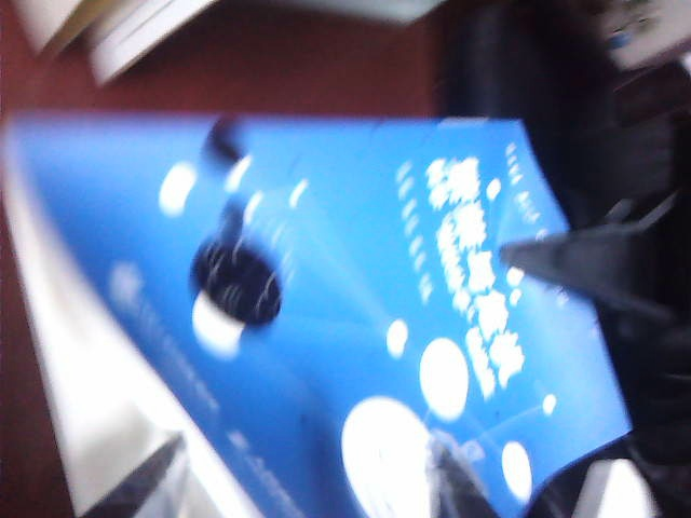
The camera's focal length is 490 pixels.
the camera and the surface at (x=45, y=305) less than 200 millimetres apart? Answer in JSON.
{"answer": true}
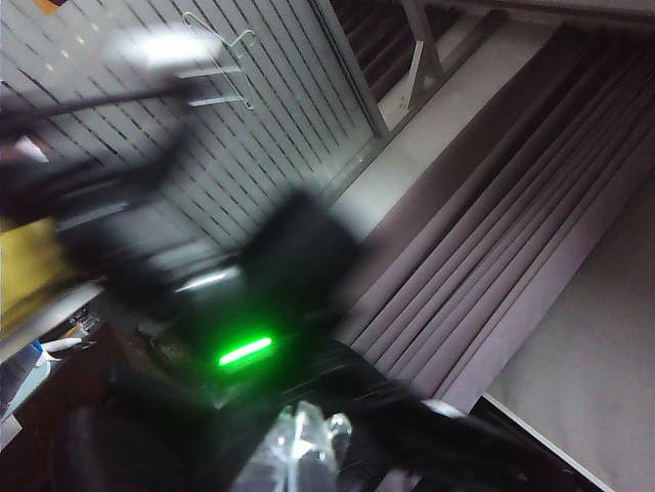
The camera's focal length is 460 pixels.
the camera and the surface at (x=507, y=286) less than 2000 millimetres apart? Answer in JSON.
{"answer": true}
